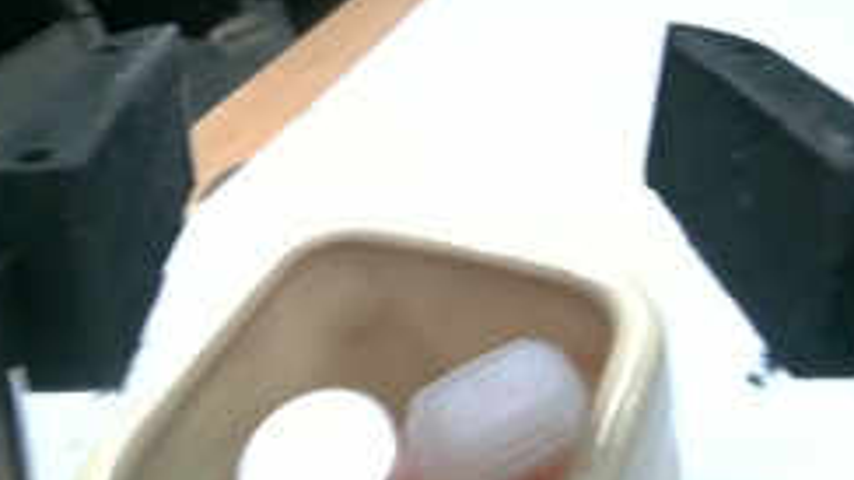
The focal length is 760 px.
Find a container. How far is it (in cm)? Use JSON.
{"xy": [498, 418], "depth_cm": 9.9}
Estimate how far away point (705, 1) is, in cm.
41.7
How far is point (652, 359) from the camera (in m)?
0.12
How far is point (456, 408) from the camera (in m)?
0.10
